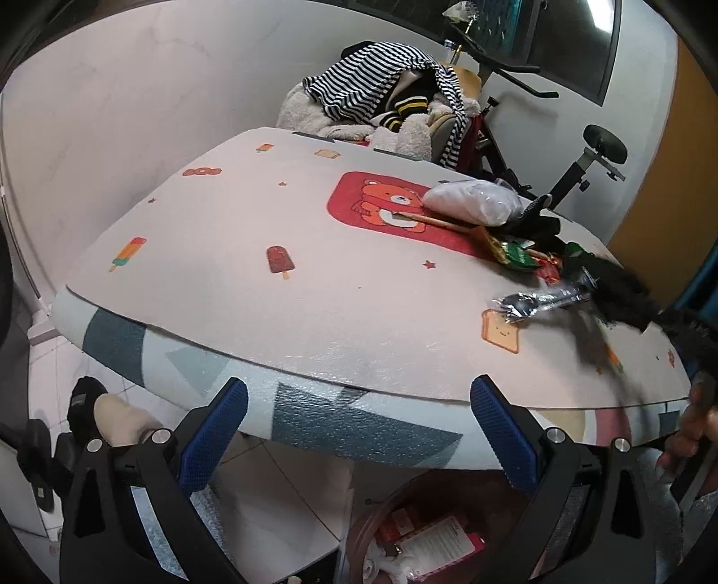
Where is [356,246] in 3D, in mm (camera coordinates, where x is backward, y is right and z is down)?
(-262, 0, -50)

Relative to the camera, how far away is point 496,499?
0.278 metres

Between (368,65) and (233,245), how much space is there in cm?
84.2

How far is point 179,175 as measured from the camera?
31.6cm

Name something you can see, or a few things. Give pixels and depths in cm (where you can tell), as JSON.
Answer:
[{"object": "worktop", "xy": [311, 276], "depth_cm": 22.4}, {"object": "wooden chopstick", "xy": [440, 221], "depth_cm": 31.9}, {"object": "white plastic bag", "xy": [471, 202], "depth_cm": 28.4}, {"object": "brown bin", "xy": [404, 530], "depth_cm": 35.3}, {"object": "clear-wrapped plastic spoon", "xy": [534, 303]}]

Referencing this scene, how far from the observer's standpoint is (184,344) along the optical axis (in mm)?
160

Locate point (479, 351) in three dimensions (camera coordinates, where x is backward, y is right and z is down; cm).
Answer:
(-19.9, 9.6, 4.1)

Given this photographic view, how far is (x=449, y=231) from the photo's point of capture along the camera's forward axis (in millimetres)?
322

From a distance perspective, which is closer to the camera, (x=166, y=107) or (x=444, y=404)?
(x=444, y=404)

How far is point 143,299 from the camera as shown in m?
0.174

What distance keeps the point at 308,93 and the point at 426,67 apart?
0.394m

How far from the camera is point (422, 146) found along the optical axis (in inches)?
24.69

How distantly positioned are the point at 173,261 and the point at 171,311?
2.39 inches

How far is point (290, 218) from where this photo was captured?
0.277 m

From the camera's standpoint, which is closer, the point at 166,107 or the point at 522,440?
the point at 522,440

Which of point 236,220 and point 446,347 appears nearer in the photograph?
point 446,347

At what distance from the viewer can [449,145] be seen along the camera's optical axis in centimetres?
67.8

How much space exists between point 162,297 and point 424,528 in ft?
1.684
